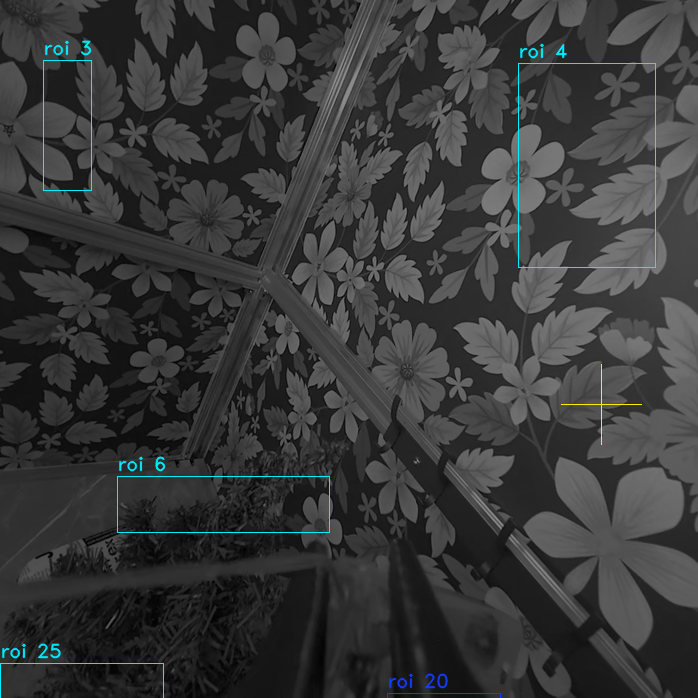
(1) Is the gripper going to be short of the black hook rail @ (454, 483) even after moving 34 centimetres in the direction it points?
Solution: no
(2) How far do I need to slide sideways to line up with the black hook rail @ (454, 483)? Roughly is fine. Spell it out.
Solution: eleven centimetres right
